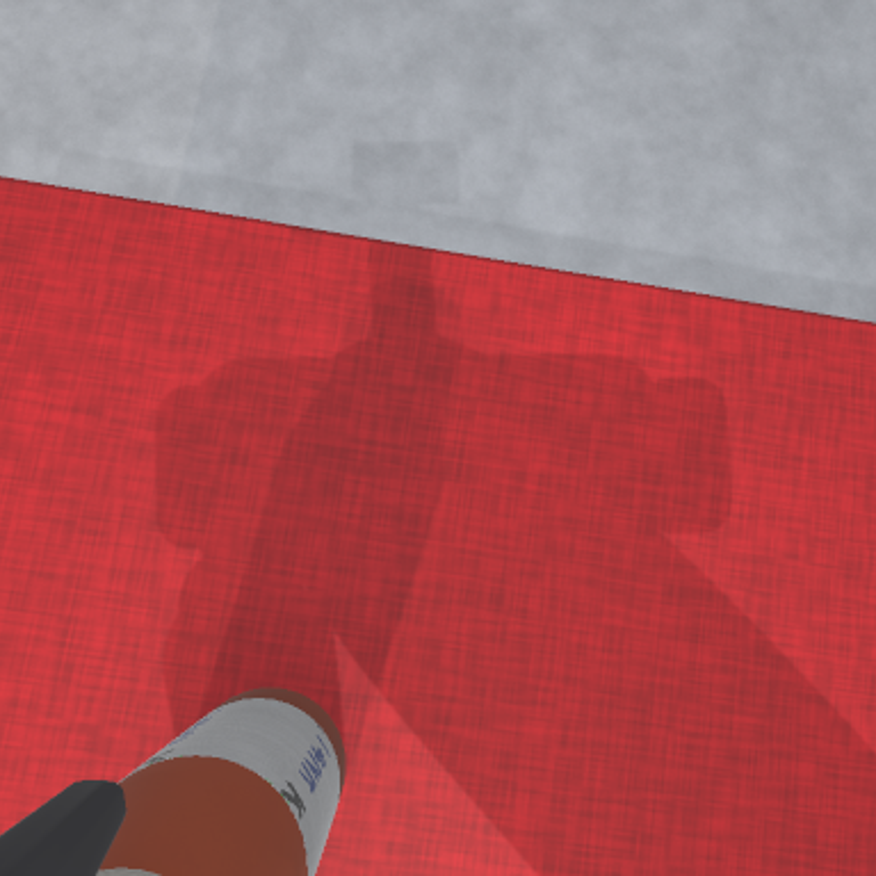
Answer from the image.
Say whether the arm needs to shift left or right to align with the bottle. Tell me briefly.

Should be left.

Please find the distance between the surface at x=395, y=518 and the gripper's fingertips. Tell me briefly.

Roughly 13.1 cm.

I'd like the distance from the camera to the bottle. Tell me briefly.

Its depth is about 12.2 cm.

